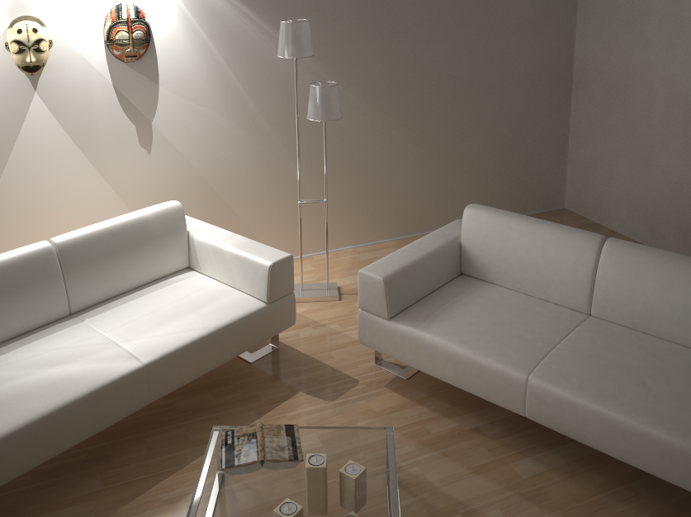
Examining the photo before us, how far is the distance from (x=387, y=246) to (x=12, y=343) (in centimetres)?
263

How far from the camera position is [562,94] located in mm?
5428

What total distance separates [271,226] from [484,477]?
2288 mm

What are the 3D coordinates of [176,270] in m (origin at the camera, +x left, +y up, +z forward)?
(0.89, -0.06, 3.88)

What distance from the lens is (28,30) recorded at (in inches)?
144

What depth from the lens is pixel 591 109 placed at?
17.4ft

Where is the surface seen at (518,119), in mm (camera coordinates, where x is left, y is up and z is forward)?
(-1294, 1029, 5344)

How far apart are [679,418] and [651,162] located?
262 cm

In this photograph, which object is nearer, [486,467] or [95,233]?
[486,467]

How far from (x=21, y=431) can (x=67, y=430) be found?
184 millimetres

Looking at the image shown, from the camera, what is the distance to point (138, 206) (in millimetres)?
4406

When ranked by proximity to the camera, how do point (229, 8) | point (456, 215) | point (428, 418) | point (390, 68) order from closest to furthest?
point (428, 418) < point (229, 8) < point (390, 68) < point (456, 215)

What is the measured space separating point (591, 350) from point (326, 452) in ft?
3.91

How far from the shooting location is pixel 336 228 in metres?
5.05

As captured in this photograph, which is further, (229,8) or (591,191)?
(591,191)

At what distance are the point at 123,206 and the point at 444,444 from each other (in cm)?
234

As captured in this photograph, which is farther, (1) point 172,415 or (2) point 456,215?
(2) point 456,215

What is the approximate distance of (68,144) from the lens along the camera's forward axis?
4.09 metres

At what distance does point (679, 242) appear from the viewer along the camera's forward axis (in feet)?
16.0

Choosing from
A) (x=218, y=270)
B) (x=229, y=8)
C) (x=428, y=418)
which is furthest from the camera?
(x=229, y=8)

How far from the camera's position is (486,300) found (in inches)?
140

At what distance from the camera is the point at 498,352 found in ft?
10.4

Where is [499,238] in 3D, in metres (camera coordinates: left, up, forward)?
(-0.77, 0.10, 3.66)
